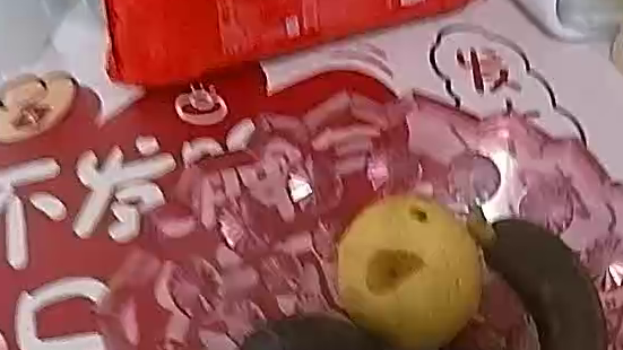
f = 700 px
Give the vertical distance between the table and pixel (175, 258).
Approximately 5.7cm.
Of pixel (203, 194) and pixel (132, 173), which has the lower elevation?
Pixel (132, 173).
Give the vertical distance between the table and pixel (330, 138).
Approximately 5.9cm.
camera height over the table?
Approximately 30.7cm.
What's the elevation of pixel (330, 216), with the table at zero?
Approximately 3.0cm.
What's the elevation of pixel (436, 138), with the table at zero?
Approximately 5.7cm.
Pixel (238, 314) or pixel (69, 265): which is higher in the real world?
Pixel (238, 314).
